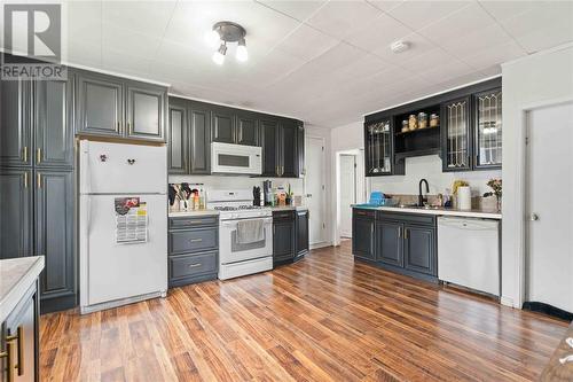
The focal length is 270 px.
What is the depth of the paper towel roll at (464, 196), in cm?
345.5
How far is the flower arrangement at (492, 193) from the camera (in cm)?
325.6
